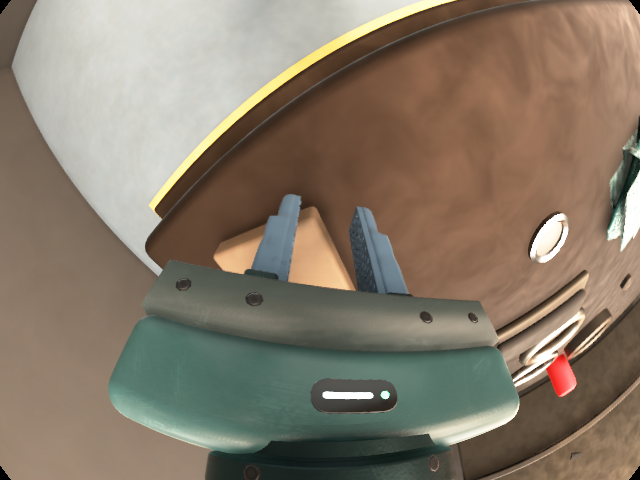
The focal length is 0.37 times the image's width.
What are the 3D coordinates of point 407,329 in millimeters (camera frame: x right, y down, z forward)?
(24, 25, 60)

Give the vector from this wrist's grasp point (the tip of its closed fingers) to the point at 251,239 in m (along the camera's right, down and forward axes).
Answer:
(-0.053, 0.016, 0.014)

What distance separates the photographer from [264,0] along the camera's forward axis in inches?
20.72

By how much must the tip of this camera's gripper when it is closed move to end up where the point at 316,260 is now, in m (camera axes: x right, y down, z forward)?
(-0.006, 0.032, 0.020)

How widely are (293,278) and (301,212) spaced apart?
0.053 meters

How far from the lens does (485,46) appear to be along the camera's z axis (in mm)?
94

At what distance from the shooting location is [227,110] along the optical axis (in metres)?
0.786

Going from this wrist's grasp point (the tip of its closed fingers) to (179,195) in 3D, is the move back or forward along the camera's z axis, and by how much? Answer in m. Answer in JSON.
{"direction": "forward", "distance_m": 0.076}

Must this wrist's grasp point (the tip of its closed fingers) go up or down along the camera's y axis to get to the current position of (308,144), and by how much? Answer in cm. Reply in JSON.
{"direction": "up", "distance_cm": 4.5}

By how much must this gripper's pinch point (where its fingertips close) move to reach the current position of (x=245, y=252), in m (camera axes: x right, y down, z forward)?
(-0.059, 0.026, 0.017)

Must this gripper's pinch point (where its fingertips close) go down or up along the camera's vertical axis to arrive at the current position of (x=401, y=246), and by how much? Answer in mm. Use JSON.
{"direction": "down", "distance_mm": 22}

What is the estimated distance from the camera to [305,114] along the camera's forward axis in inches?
5.26

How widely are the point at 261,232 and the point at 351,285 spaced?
9.1cm

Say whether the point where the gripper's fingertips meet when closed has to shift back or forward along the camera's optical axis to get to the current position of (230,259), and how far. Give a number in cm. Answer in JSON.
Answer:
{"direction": "forward", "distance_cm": 2.1}

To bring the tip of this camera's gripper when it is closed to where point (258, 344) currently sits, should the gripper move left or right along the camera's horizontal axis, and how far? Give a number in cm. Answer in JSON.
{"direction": "left", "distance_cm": 1.8}

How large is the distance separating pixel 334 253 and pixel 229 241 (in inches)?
3.32

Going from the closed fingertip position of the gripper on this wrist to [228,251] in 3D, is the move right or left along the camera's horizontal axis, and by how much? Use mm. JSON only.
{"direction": "left", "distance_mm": 73}

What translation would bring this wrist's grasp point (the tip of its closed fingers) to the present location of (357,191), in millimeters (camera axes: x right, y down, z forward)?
(23, -18, 12)

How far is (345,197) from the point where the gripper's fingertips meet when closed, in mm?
25

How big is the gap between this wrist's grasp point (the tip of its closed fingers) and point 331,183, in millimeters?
25
